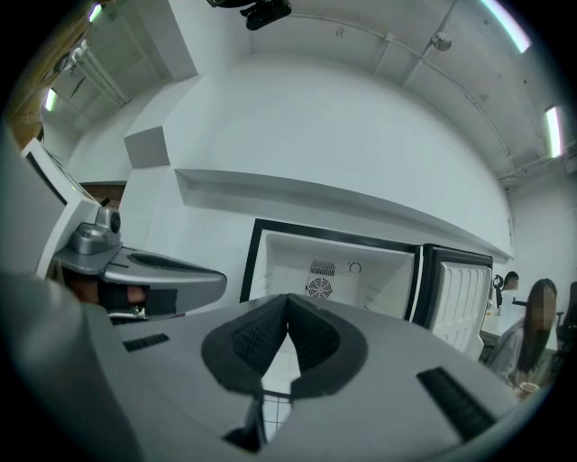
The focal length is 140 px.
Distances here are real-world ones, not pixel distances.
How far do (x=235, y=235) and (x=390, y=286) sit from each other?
2.122ft

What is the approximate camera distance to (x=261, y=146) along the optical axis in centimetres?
55.5

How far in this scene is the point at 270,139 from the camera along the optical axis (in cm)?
56.2

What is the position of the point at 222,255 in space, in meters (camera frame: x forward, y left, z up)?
(0.625, 0.326, -0.130)

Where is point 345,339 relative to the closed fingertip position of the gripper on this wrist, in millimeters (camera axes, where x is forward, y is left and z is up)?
(-62, -30, 8)

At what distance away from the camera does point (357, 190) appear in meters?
0.537

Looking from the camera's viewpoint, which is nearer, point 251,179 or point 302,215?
point 251,179

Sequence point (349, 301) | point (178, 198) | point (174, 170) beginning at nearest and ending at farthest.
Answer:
point (349, 301) → point (174, 170) → point (178, 198)

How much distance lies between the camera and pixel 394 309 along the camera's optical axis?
267 mm

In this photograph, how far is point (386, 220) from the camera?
0.674 meters

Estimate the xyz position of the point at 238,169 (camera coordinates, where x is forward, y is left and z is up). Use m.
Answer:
(0.535, 0.214, 0.257)

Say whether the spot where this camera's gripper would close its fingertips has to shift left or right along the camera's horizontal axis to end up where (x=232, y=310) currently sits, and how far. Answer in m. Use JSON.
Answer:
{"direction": "left", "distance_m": 0.027}

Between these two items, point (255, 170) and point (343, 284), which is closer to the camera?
point (343, 284)

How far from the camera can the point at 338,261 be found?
0.464 meters

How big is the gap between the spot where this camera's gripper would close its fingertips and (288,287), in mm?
387

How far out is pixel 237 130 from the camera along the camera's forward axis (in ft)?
1.867

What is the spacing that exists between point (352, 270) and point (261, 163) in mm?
553

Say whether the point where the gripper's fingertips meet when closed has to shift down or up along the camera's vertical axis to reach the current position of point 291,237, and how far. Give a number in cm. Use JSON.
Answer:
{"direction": "up", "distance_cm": 3.5}

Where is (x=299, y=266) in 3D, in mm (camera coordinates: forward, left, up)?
(474, -40, -133)

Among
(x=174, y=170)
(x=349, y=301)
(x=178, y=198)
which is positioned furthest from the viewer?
(x=178, y=198)

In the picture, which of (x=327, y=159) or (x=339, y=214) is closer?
(x=327, y=159)

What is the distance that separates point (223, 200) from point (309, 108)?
0.699 m

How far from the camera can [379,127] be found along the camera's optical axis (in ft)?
2.003

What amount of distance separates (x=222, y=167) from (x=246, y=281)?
50.6cm

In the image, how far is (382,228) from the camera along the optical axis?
0.666m

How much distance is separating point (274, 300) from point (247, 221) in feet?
1.950

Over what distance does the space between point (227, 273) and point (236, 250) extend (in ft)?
0.407
